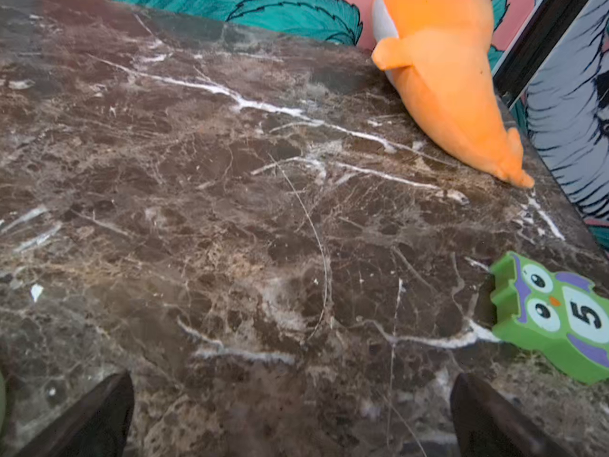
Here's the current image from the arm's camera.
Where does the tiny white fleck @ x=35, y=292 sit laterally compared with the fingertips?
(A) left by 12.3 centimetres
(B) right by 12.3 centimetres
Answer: (A)
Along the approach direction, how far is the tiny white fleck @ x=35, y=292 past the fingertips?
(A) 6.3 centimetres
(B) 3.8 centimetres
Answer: (A)
